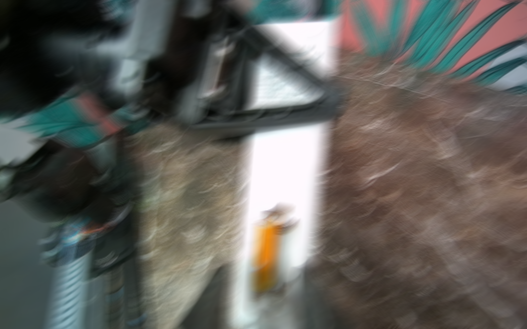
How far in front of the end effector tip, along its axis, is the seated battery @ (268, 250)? 0.6 inches
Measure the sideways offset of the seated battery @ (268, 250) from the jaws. 0.2 inches right
